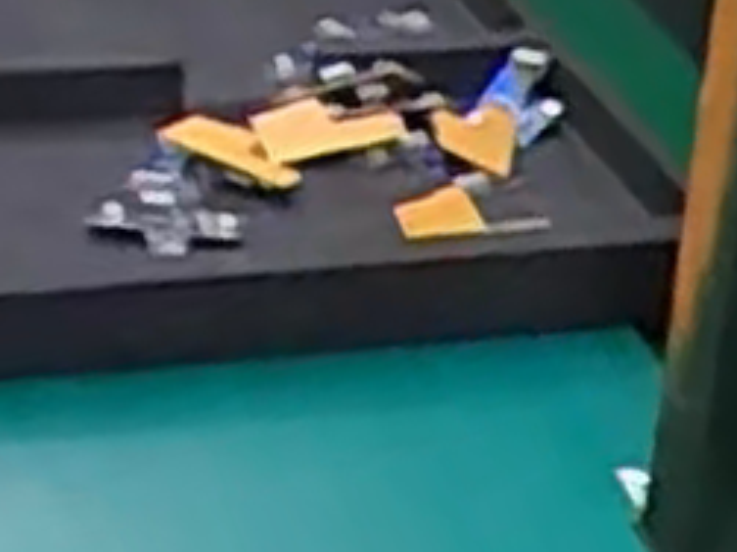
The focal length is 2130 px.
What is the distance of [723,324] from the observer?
2.168 ft

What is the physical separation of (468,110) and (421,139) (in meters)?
0.03

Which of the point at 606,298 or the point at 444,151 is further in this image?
the point at 444,151

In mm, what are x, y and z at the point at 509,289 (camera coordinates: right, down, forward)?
(52, 5, 787)

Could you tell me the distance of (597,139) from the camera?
95.6cm

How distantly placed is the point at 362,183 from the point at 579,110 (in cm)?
11.8

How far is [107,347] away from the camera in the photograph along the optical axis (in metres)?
0.78

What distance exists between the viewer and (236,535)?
68.7 centimetres

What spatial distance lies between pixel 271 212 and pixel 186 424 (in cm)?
15.2

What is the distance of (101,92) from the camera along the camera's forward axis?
92.2 cm

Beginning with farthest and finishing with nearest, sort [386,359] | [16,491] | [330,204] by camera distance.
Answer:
1. [330,204]
2. [386,359]
3. [16,491]

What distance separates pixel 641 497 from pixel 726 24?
7.04 inches

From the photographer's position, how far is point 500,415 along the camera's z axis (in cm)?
73.5

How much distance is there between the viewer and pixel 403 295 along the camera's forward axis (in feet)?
2.55

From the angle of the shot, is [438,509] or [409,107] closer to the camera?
[438,509]

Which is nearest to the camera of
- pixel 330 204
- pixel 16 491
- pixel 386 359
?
pixel 16 491

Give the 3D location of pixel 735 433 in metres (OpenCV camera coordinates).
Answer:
(0.116, 0.049, 0.670)

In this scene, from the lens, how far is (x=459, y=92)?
0.92m

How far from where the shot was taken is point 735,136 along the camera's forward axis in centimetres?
62.8

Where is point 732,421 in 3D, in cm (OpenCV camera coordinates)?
(11.5, 4.6, 66.9)

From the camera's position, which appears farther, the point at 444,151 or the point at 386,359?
the point at 444,151

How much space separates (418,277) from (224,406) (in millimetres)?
87

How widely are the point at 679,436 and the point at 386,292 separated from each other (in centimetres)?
14.1
